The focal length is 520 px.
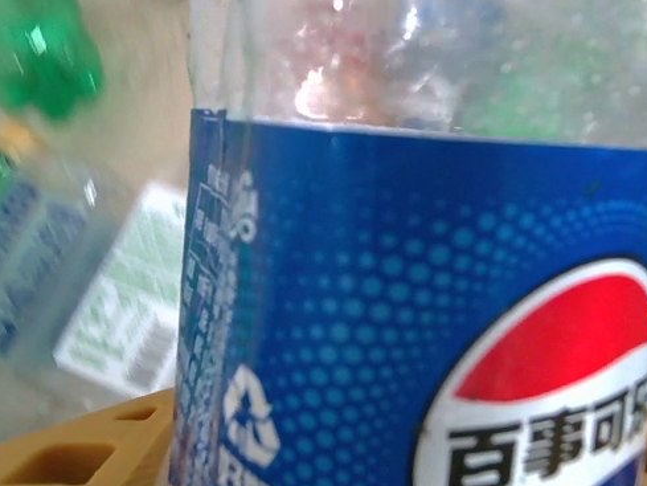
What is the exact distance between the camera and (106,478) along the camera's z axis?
6.6 centimetres

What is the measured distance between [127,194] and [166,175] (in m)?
0.06

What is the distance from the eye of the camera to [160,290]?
244 mm

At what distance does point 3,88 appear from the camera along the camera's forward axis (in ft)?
0.94

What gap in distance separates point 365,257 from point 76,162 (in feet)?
0.81

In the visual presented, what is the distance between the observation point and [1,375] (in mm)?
232

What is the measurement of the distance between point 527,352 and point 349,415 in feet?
0.05

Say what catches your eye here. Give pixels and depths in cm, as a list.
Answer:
- Pepsi bottle [465,302]: 4.3 cm

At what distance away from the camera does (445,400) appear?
0.143 ft

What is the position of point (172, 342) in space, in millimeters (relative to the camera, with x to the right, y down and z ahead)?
(-67, 44, 235)

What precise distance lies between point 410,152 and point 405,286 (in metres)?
0.01

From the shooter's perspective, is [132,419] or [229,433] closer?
[229,433]

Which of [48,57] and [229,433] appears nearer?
[229,433]

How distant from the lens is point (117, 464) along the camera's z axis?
0.225 ft

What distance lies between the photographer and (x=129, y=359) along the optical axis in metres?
0.23

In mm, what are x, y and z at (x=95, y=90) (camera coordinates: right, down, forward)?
(-136, -91, 311)

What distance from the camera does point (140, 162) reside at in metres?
0.31

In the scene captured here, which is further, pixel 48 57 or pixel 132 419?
pixel 48 57
